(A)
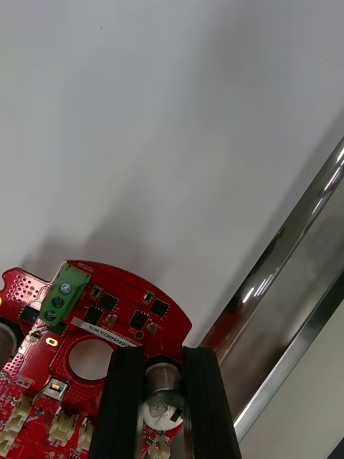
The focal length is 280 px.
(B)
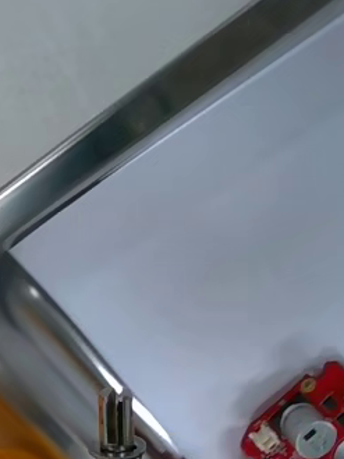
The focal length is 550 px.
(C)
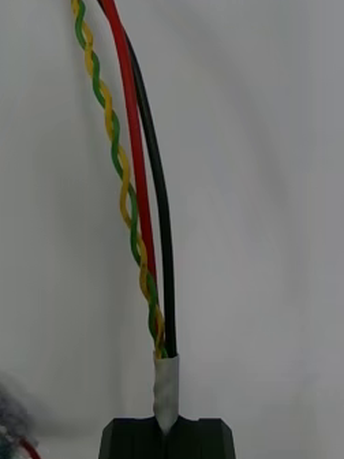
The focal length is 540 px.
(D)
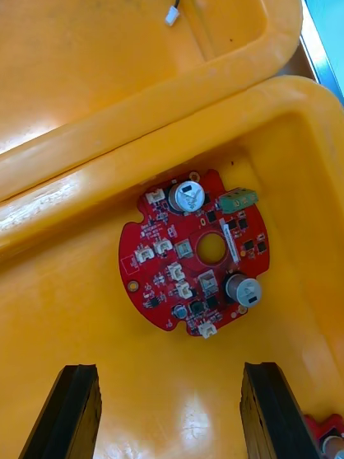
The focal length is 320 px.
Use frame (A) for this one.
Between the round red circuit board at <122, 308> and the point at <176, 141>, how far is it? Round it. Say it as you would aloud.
Seven centimetres
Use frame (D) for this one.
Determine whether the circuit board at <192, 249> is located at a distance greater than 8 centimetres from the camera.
Yep
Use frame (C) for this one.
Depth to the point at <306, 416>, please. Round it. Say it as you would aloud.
Fifteen centimetres
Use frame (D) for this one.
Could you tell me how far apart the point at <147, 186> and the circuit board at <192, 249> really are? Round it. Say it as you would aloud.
Five centimetres
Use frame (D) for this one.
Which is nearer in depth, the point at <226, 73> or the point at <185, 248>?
The point at <226, 73>
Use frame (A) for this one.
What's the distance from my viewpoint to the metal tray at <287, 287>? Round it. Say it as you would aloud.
Thirteen centimetres
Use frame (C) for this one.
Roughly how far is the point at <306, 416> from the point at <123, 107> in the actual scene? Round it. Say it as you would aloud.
Ten centimetres
